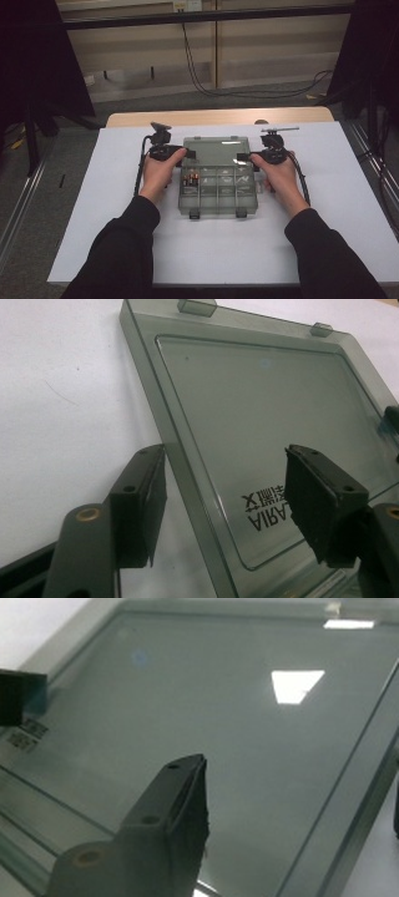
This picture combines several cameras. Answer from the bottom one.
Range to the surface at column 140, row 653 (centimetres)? About 20.7 cm from the camera.
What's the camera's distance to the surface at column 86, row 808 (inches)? Somewhere near 6.4 in.
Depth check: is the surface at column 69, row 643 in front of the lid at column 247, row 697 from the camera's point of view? no
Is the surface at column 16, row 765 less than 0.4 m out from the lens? yes
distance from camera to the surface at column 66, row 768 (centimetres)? The camera is 18.6 cm from the surface at column 66, row 768.
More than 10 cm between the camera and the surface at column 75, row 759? yes
